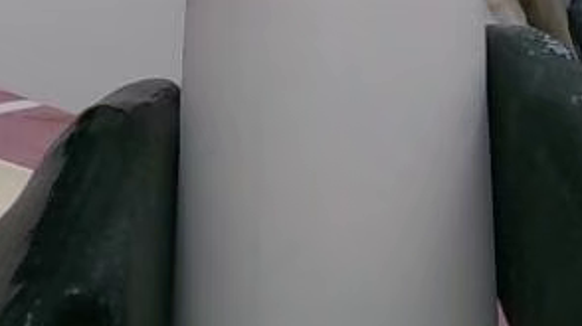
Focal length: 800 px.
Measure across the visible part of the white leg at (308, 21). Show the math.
Physical span: about 3.3 cm
Edges: (186, 19), (481, 24)
Apparent span = sqrt((481 - 186)^2 + (24 - 19)^2) = 295 px
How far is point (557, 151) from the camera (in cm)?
7.5
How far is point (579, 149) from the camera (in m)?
0.073
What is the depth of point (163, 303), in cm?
8.0
